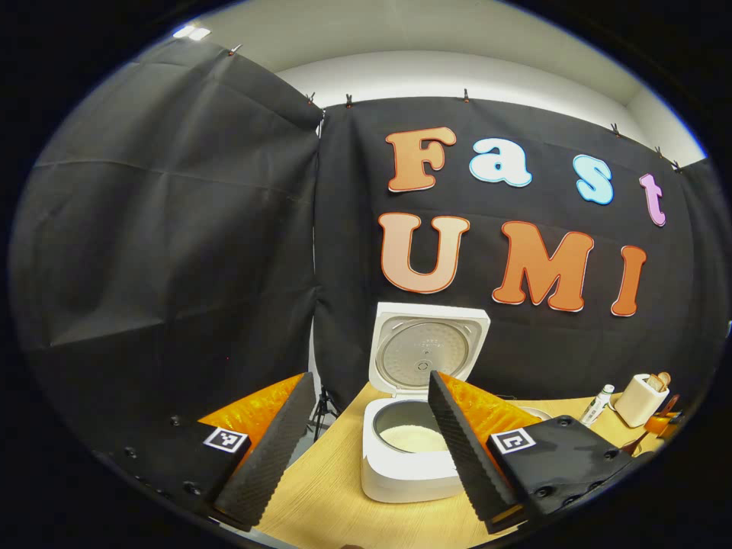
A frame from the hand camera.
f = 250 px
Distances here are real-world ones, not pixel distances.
1. What is the direct line distance between the spot at (361, 151) and the spot at (381, 144)?
4.0 inches
2. How much is the distance from the spot at (376, 161) to the spot at (274, 216)?
18.7 inches
3. Distance of the spot at (381, 144) from the lens?
34.6 inches
4. The spot at (408, 316) and the spot at (439, 357): distance?
5.5 inches
5. Compare the depth of the spot at (274, 216) and the spot at (408, 316); which is closer to the camera?
the spot at (408, 316)
6. Find the depth of the spot at (210, 396).
20.2 inches
